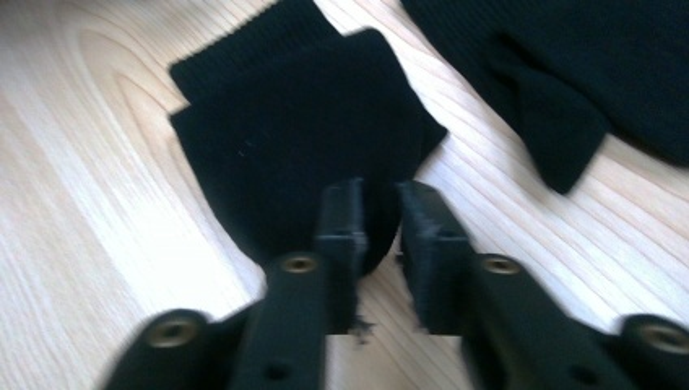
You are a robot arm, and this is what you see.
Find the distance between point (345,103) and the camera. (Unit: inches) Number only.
4.2

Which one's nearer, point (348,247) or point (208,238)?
point (348,247)

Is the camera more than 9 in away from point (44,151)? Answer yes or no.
no

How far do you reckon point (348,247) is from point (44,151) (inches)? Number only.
6.4

